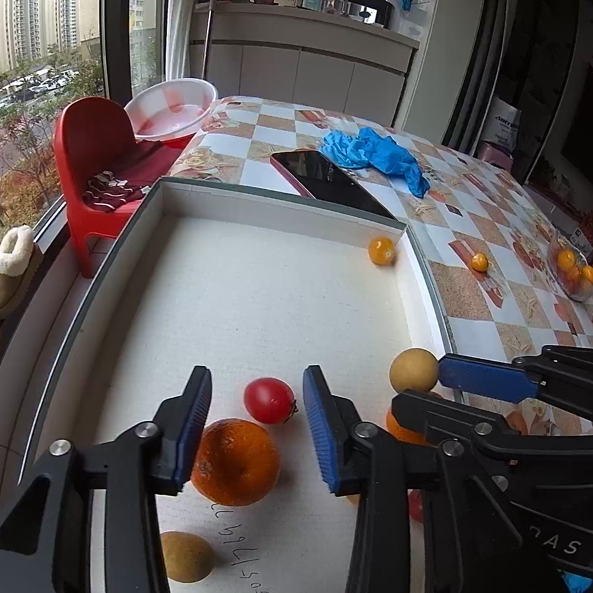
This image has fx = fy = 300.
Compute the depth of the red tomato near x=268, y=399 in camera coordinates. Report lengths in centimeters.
Measured from the camera, the red tomato near x=268, y=399 is 13.0 centimeters away.

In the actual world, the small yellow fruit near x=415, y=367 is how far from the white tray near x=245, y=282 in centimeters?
Going straight from the small yellow fruit near x=415, y=367 to the white tray near x=245, y=282 covers 12.1 centimeters.

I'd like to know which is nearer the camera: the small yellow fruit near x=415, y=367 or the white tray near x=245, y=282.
Out of the small yellow fruit near x=415, y=367 and the white tray near x=245, y=282, closest to the camera is the small yellow fruit.

